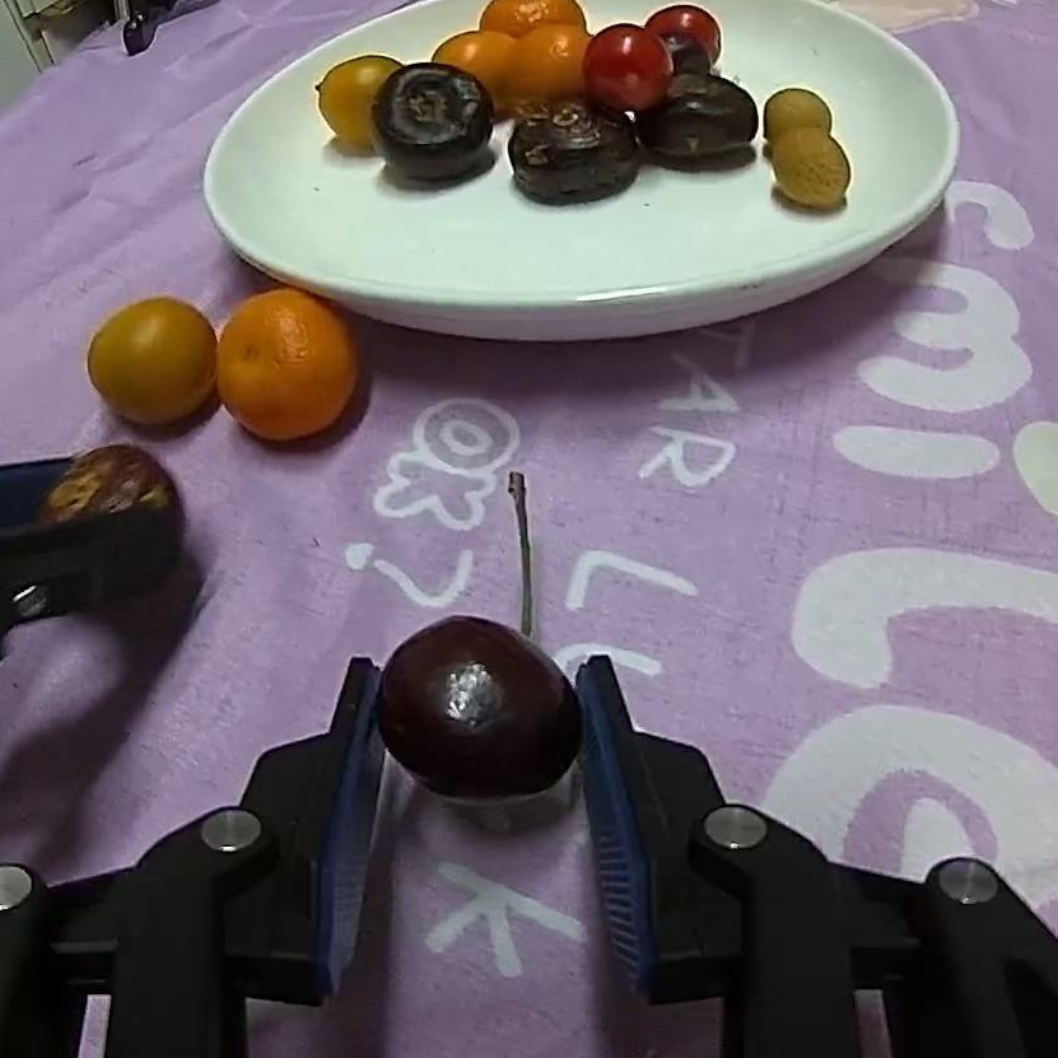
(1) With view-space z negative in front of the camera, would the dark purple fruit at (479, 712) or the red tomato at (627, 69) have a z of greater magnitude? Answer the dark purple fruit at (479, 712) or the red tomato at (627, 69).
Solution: The red tomato.
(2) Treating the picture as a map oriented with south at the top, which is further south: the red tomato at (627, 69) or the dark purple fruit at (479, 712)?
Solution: The red tomato.
